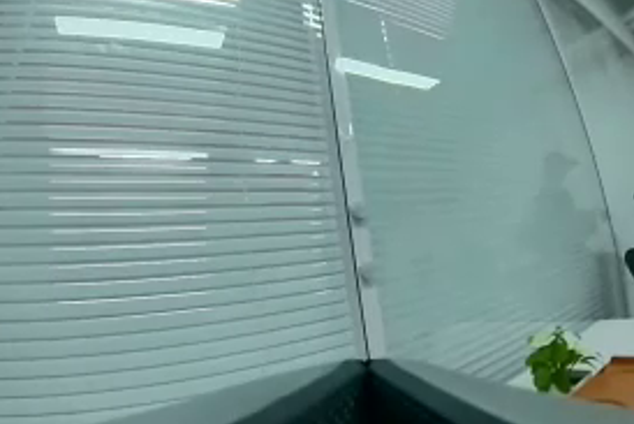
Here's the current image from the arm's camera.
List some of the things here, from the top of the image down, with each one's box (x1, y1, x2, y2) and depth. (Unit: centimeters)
1. ceiling light: [53, 16, 227, 49], 42.8 cm
2. green leafy plant: [525, 327, 592, 394], 41.7 cm

